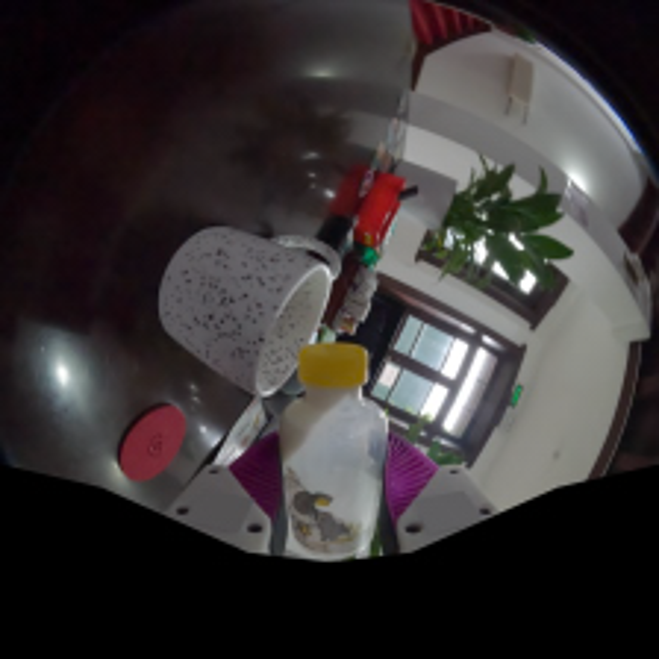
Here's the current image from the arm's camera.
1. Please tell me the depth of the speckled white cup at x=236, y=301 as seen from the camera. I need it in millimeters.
About 115 millimeters
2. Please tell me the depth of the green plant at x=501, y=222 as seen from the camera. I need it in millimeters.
About 444 millimeters
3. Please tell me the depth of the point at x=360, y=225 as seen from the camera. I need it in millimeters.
About 431 millimeters
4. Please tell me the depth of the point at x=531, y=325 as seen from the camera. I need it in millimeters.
About 2866 millimeters
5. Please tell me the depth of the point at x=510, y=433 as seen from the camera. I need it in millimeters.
About 2694 millimeters
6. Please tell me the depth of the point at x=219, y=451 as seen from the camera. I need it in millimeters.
About 312 millimeters
